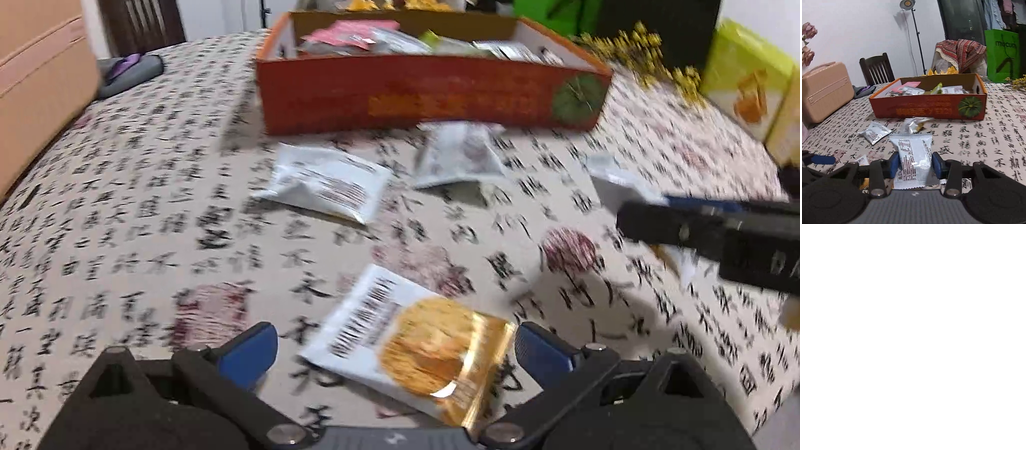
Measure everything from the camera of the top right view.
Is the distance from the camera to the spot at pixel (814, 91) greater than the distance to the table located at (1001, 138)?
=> Yes.
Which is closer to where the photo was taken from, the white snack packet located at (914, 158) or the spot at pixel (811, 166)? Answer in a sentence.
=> When the white snack packet located at (914, 158) and the spot at pixel (811, 166) are compared by distance to the camera, the closer is the white snack packet located at (914, 158).
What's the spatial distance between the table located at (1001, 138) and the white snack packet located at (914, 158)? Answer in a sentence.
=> The white snack packet located at (914, 158) lies at a distance from the table located at (1001, 138) of about 20.8 centimetres.
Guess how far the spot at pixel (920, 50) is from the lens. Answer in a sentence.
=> From the lens, the spot at pixel (920, 50) is about 168.4 centimetres away.
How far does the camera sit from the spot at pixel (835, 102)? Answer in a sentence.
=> Seen from the camera, the spot at pixel (835, 102) lies at a depth of 56.4 centimetres.
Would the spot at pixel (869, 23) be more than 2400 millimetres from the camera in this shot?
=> No.
